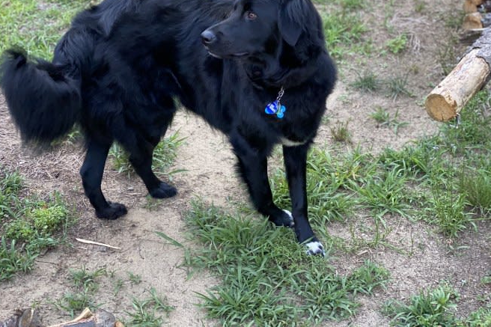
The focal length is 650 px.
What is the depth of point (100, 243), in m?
3.670
